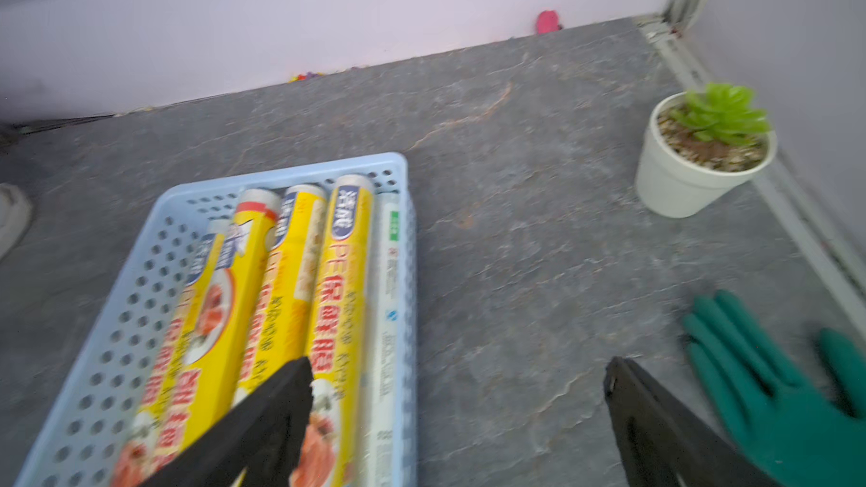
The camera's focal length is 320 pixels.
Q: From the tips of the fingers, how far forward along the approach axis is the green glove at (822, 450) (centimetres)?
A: Approximately 6.3 cm.
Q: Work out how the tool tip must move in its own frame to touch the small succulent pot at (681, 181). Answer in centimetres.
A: You'd move 19.7 cm to the right, 2.5 cm down and 19.9 cm forward.
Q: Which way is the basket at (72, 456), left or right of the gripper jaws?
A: Should be left.
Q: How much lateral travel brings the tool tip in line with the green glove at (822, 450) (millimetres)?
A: Best guess: 248 mm to the right.
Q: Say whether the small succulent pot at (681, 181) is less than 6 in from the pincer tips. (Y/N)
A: N.
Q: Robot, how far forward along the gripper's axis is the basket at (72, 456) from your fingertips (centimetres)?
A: The basket at (72, 456) is 6.5 cm ahead.
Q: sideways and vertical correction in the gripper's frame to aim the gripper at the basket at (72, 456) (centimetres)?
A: To line the gripper up with the basket at (72, 456) in its own frame, it should move 27.6 cm to the left and 16.9 cm down.
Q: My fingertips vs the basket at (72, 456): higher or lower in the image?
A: The fingertips are higher in the image.
